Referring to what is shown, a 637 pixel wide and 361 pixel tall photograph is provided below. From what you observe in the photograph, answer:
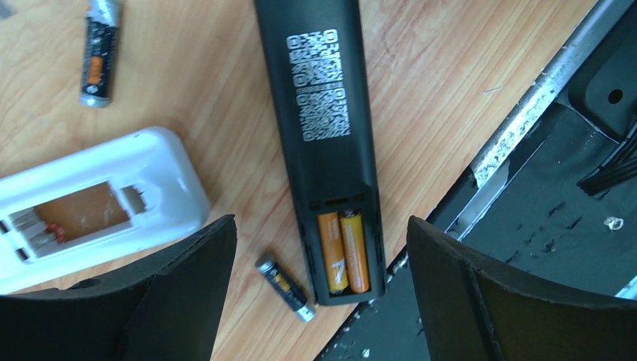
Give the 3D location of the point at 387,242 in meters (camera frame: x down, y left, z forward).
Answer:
(0.030, -0.033, 0.168)

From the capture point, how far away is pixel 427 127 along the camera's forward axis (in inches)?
5.86

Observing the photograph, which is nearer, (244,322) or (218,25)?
(218,25)

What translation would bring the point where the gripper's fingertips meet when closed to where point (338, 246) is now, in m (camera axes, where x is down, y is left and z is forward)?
(0.012, -0.008, 0.004)

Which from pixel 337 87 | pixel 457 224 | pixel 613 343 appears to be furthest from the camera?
pixel 457 224

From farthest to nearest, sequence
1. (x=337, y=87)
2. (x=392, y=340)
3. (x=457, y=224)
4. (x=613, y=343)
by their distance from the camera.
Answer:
1. (x=392, y=340)
2. (x=457, y=224)
3. (x=337, y=87)
4. (x=613, y=343)

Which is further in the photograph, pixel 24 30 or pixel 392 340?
pixel 392 340

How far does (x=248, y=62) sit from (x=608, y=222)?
191 mm

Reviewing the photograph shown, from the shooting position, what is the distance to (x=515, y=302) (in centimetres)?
6.6

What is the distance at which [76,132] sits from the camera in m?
0.142

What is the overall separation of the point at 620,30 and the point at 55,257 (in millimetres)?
259

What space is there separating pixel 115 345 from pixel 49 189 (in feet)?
0.334

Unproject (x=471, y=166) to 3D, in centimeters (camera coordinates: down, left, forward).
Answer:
(-0.8, -7.1, 15.7)

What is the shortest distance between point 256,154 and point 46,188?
85mm

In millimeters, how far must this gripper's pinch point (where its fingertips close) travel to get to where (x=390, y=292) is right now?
62

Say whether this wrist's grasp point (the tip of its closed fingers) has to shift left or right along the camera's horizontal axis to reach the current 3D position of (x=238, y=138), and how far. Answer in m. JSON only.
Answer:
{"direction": "left", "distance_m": 0.037}

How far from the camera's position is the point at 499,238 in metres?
0.167

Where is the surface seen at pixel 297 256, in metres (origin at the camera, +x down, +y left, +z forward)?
(0.038, 0.014, 0.167)

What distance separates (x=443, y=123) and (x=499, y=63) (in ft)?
0.112

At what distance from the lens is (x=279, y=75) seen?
125 mm

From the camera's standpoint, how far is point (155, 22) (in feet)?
0.424

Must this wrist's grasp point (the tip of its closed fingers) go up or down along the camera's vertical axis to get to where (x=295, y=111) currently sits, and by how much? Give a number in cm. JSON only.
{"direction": "up", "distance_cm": 4.6}

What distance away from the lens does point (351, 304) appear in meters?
0.179

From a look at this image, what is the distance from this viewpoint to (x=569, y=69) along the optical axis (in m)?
0.142

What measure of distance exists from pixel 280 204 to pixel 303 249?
24 millimetres

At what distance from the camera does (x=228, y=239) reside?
0.445 ft

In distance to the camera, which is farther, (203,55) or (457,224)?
(457,224)
